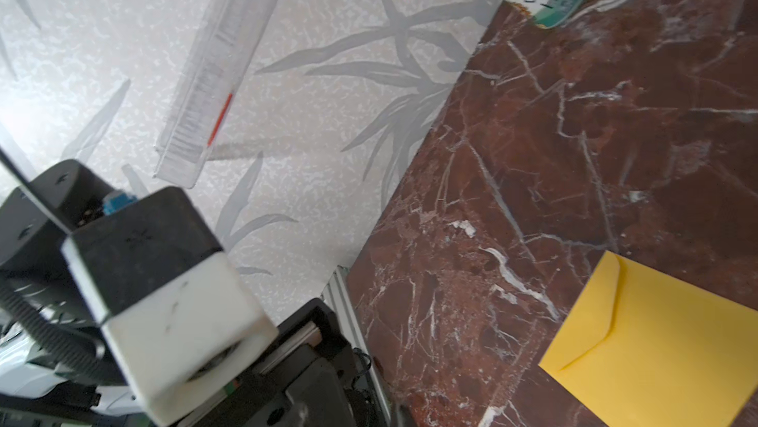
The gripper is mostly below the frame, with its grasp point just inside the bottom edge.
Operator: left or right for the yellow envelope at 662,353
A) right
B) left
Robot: A)
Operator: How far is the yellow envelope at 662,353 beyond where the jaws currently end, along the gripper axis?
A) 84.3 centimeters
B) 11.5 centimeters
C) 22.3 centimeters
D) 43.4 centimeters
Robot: B)
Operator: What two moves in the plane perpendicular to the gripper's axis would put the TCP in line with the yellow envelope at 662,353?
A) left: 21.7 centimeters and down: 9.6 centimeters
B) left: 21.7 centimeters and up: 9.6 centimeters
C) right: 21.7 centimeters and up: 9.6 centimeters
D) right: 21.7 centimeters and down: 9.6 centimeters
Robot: D)
